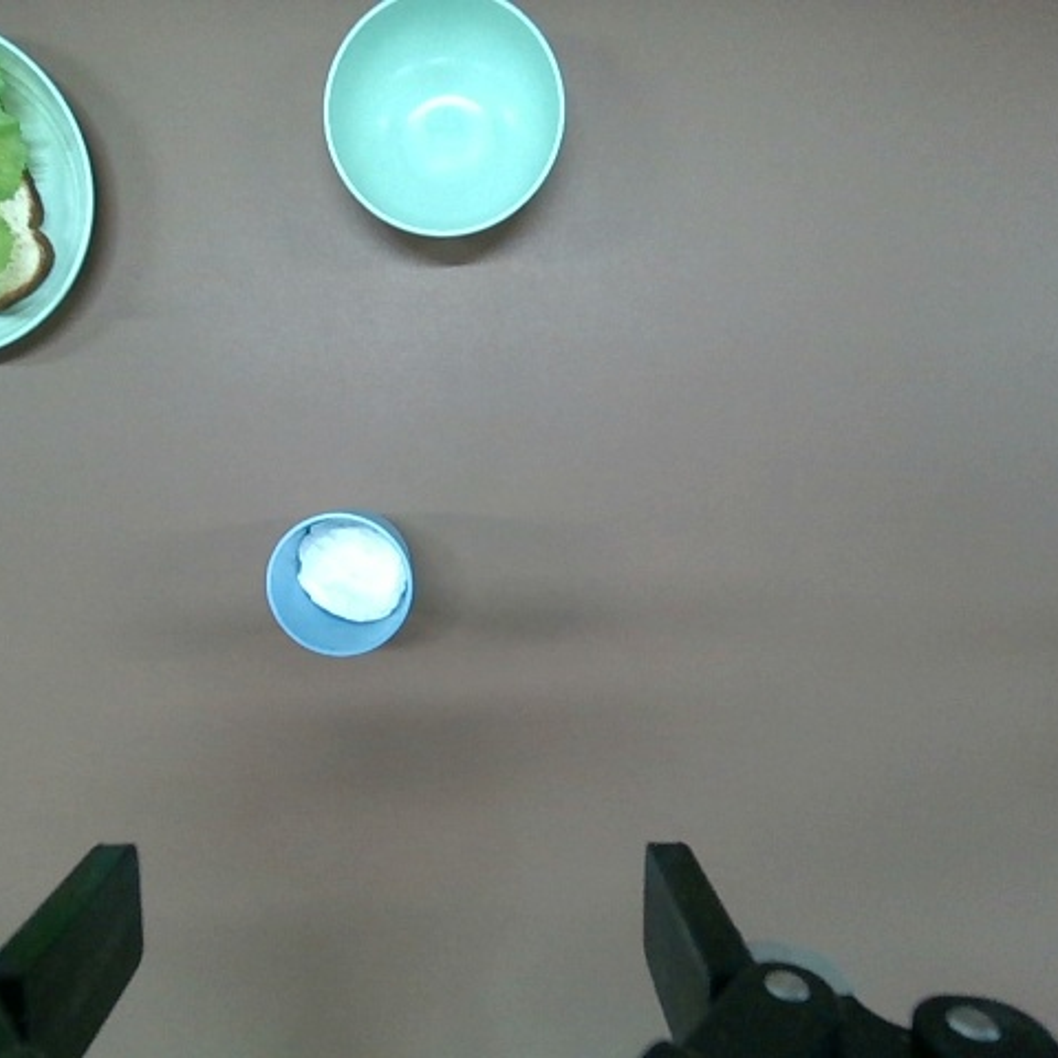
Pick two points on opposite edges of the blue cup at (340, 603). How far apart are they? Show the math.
True span ≈ 9.1 cm
Edges: (340, 512), (340, 655)
Apparent span = 655 - 512 = 143 px
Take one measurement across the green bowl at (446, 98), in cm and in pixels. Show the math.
True span ≈ 13.7 cm
Edges: (325, 119), (563, 119)
Apparent span = 563 - 325 = 238 px
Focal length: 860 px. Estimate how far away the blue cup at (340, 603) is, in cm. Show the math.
Depth = focal length * true span / apparent span = 860 * 9.1 / 143 = 54.7 cm
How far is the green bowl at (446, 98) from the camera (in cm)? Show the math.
Depth = focal length * true span / apparent span = 860 * 13.7 / 238 = 49.5 cm
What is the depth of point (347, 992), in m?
0.611
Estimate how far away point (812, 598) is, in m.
0.569
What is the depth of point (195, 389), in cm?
55.1
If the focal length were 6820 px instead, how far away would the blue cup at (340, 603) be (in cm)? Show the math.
Depth = focal length * true span / apparent span = 6820 * 9.1 / 143 = 434.0 cm
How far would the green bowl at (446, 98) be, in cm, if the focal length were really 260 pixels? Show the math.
Depth = focal length * true span / apparent span = 260 * 13.7 / 238 = 15.0 cm
